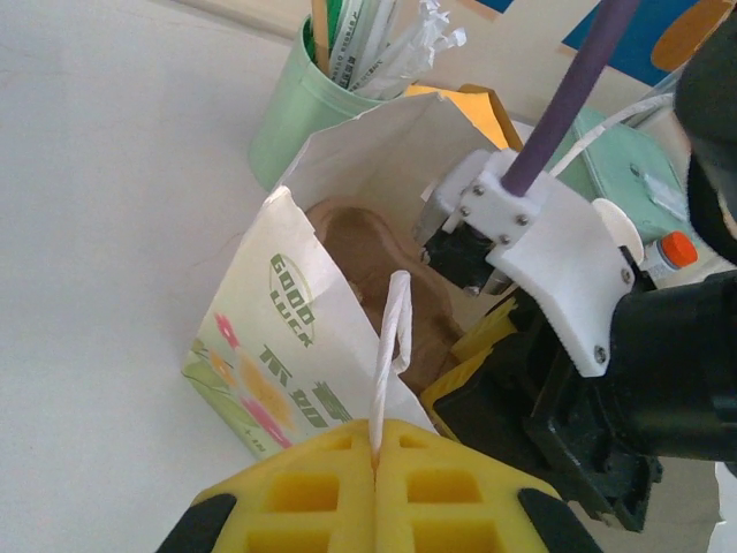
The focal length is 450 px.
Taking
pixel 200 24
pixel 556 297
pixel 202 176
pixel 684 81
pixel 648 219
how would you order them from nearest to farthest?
pixel 684 81, pixel 556 297, pixel 202 176, pixel 200 24, pixel 648 219

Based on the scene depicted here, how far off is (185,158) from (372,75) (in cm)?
20.4

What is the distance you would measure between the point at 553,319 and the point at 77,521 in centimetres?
32.2

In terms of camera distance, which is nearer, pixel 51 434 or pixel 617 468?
pixel 617 468

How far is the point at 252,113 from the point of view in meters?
0.509

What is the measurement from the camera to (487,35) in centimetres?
67.0

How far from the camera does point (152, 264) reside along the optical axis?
0.383 metres

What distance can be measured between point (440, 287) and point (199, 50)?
434 mm

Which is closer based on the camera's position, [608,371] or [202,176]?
[608,371]

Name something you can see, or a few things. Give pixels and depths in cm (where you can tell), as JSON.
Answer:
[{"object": "carrier", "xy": [369, 248], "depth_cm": 25.6}, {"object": "bag", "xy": [276, 346]}]

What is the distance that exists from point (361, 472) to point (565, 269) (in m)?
0.105

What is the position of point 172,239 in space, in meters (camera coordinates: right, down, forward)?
(-0.175, -0.033, 0.401)

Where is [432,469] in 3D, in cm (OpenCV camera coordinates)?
(1.0, 3.1, 7.1)

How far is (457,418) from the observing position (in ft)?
0.621

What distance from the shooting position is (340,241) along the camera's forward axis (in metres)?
0.249

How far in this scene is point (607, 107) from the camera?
2.803ft

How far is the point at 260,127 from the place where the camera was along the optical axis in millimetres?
449

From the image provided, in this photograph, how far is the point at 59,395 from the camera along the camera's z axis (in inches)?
12.32
